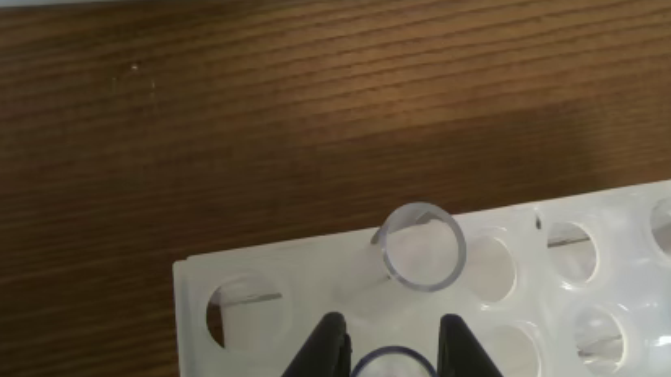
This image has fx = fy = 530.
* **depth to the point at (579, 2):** 27 cm.
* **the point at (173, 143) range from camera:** 23 cm.
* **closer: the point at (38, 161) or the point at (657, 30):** The point at (38, 161).
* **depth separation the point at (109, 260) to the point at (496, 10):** 5 cm.
